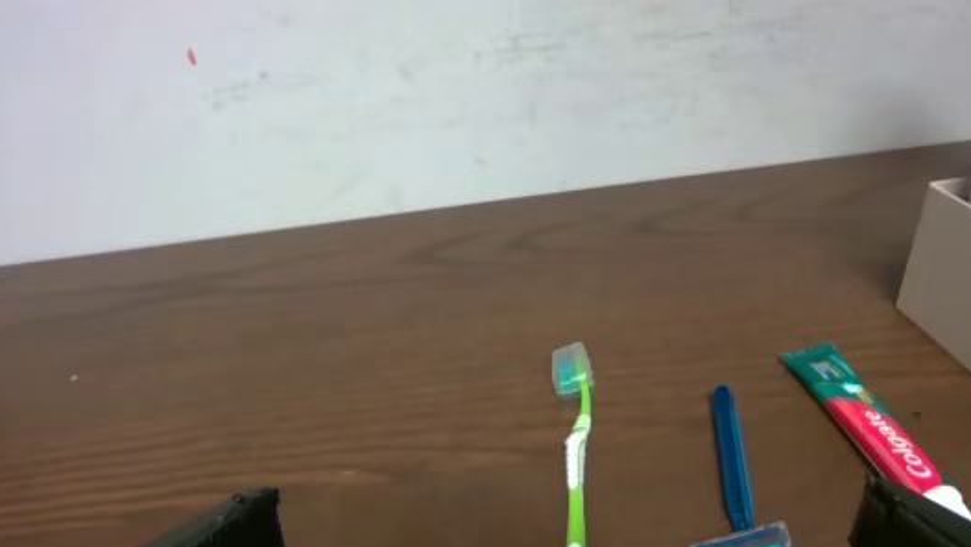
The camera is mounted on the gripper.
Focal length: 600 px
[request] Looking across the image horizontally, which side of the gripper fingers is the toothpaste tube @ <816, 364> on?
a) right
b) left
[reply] a
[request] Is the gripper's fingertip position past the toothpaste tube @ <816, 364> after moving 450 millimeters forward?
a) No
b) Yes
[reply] b
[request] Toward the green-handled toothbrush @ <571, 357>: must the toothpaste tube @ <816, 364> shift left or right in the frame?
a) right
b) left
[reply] b
